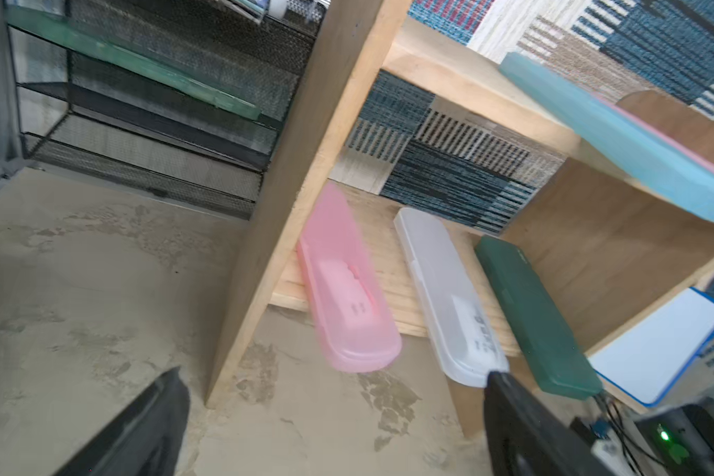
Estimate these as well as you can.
Operator: Robot, how far are your fingertips from the dark green case at <563, 372>, in inches? A rough figure will do.
Robot: 15 inches
